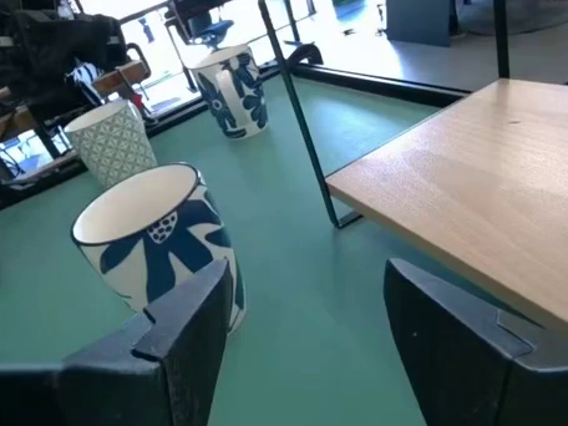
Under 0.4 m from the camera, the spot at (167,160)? No.
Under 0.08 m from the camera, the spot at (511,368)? Yes.
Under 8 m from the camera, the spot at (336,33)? Yes.
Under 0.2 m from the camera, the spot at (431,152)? No.
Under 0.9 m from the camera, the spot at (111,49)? Yes.
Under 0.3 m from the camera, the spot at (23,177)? No.
